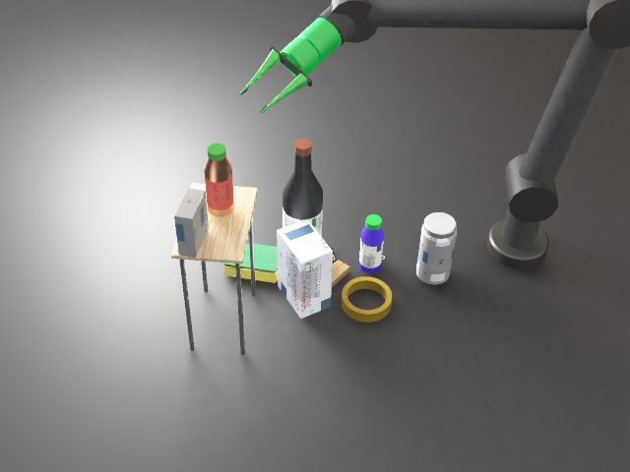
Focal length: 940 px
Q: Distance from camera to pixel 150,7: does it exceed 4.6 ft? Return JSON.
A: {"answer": true}
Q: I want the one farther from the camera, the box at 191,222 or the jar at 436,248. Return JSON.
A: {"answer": "jar"}
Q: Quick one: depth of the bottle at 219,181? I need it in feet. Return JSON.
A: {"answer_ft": 5.0}
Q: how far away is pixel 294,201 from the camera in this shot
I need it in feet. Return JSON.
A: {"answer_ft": 5.7}
